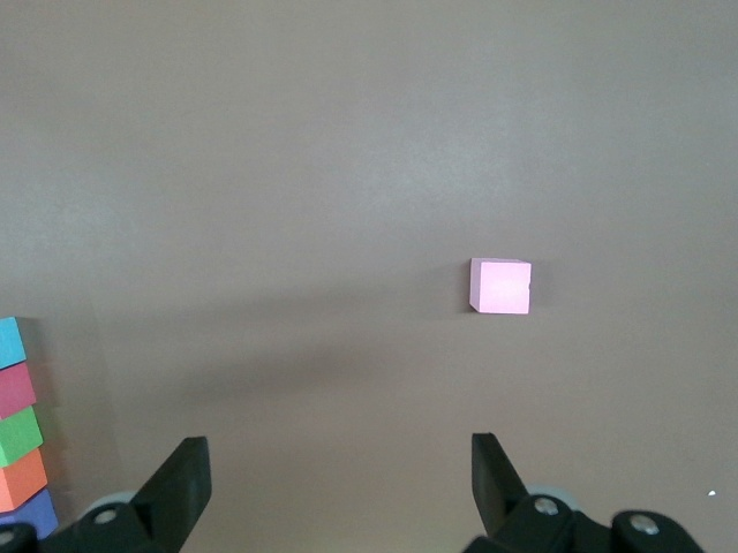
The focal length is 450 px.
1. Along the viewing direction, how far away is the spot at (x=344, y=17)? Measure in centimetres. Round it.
55
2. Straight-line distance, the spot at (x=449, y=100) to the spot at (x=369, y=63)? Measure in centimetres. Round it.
11
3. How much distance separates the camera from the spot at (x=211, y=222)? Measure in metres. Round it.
0.58
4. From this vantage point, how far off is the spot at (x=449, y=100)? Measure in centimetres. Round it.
56
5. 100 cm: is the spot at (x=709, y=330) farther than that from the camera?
No.
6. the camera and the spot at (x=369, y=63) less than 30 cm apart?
No.
